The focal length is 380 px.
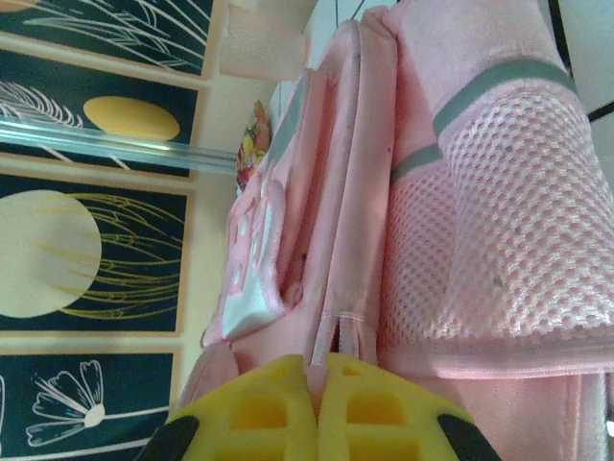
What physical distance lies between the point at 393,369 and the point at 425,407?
0.048 m

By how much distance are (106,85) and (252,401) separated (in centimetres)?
74.4

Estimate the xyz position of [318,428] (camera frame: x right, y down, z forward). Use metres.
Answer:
(0.002, 0.031, 0.060)

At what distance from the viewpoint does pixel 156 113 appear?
2.458 feet

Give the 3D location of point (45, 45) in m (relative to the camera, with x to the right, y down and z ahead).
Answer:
(-0.396, -0.286, 0.569)

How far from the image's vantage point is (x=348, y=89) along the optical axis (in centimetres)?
14.2

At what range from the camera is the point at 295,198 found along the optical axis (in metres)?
0.155

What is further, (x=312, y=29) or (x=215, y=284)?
(x=215, y=284)

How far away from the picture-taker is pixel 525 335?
0.281ft

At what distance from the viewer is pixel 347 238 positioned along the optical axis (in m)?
0.123

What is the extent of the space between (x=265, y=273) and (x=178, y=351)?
73.6 centimetres

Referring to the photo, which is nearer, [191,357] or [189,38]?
[189,38]

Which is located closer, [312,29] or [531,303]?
[531,303]

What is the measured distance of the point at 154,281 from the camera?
2.674ft

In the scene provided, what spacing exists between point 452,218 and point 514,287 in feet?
0.101

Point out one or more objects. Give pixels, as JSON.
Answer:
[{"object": "mesh side pocket", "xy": [499, 221]}]

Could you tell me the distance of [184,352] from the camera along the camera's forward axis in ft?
2.632

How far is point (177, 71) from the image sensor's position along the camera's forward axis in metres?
0.625
